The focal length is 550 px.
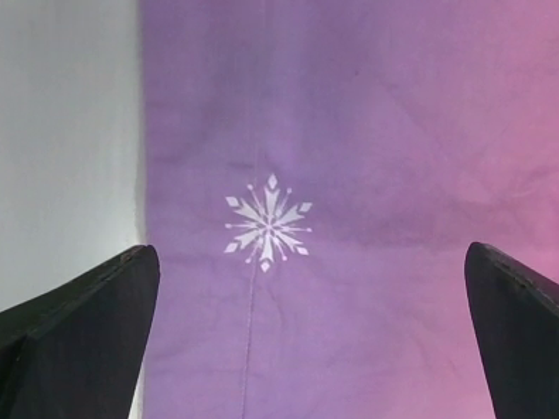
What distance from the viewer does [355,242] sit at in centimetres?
26.0

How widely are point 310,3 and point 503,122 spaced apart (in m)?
0.109

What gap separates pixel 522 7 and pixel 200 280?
189 mm

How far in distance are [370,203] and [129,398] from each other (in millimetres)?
154

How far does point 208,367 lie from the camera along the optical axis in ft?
0.881

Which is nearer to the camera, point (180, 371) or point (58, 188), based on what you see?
point (58, 188)

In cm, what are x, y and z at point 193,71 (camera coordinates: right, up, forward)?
(-3.4, 5.5, 21.8)

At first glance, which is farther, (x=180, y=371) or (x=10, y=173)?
(x=180, y=371)

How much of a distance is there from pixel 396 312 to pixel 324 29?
0.144 metres

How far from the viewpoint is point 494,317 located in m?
0.123

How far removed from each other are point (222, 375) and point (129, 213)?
9.4 cm

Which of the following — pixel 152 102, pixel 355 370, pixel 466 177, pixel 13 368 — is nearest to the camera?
pixel 13 368

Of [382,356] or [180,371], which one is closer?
[180,371]

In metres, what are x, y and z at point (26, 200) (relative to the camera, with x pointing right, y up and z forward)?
(-0.101, 0.004, 0.224)

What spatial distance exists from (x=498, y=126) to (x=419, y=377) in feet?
0.461

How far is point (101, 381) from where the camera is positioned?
113 millimetres

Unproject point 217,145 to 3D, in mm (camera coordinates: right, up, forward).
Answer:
(-26, 27, 230)

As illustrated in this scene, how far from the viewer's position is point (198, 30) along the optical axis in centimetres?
21.3

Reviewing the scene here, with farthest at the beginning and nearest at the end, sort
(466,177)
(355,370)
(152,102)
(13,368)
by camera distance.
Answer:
1. (355,370)
2. (466,177)
3. (152,102)
4. (13,368)

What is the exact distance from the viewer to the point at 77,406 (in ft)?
0.338

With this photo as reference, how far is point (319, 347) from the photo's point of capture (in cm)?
27.8

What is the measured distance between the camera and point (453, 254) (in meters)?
0.274

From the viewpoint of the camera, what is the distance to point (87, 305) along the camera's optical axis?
10.6 centimetres
